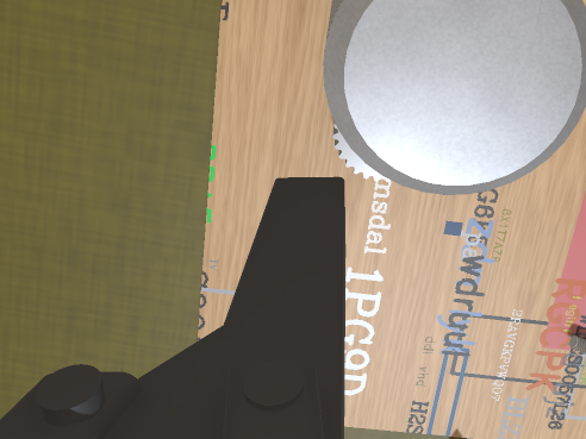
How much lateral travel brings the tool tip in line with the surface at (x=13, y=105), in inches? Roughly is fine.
Left 6 inches

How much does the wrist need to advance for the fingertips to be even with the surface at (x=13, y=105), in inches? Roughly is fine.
7 inches

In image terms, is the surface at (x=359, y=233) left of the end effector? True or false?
True

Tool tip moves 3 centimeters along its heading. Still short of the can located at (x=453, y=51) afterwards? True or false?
True

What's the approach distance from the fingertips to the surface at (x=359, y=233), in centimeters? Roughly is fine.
17 centimeters

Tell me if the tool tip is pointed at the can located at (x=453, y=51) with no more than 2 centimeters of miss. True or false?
True

